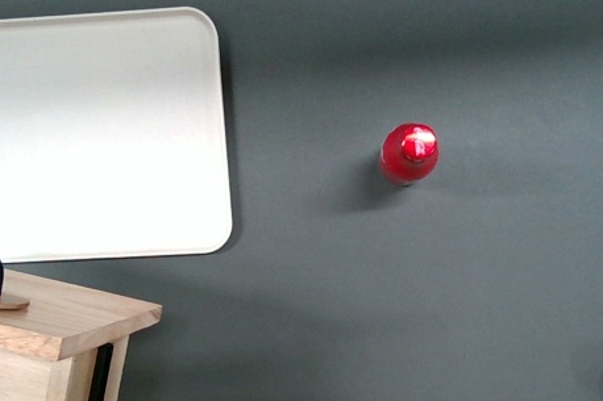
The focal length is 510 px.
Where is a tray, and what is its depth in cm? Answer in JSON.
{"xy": [73, 141], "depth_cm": 57.5}
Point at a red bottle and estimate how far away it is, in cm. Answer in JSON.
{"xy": [410, 154], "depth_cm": 40.8}
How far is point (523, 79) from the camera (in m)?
0.559
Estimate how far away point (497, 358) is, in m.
0.599
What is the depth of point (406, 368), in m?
0.603
